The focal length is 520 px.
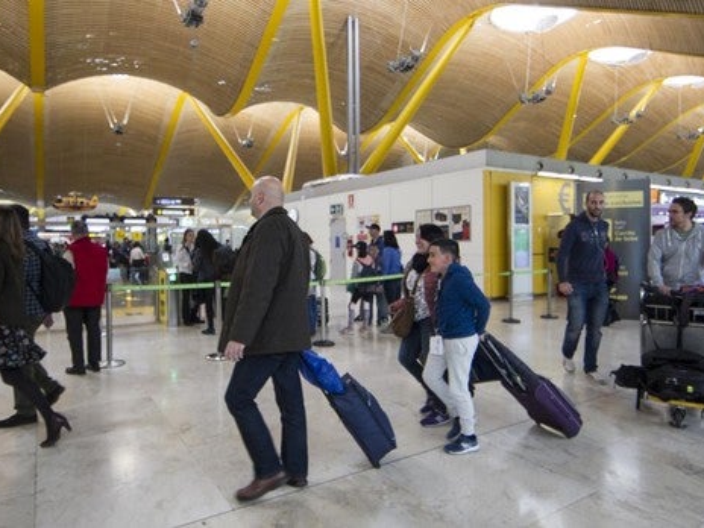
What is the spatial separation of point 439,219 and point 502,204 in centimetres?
151

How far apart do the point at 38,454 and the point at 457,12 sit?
1862 cm

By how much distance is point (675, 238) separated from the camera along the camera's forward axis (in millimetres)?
4191

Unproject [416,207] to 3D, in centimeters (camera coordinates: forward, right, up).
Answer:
(1317, 161, 143)

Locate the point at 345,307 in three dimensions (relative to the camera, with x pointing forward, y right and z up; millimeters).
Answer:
(11237, -156, -932)

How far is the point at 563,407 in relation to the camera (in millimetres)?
3401

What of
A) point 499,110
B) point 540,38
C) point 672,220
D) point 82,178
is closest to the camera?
point 672,220

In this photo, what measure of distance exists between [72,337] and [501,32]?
2191cm

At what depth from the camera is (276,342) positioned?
2509mm

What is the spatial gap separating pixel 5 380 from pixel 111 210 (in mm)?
49726

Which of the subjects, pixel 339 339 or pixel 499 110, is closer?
pixel 339 339

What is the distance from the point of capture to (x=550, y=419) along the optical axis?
342 cm

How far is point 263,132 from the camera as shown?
1449 inches

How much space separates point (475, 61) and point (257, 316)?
24558mm

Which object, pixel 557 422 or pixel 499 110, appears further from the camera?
pixel 499 110

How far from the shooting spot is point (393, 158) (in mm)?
46990

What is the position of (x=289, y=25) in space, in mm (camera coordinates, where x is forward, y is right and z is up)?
(18209, -2221, 8383)

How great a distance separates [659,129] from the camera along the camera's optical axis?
34.9 m

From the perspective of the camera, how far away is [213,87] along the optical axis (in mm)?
21805

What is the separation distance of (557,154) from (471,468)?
31076 mm

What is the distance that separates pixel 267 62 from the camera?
2023cm

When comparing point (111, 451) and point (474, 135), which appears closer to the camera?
point (111, 451)

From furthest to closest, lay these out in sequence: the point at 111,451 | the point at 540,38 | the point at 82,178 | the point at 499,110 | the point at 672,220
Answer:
the point at 82,178 > the point at 499,110 > the point at 540,38 > the point at 672,220 > the point at 111,451
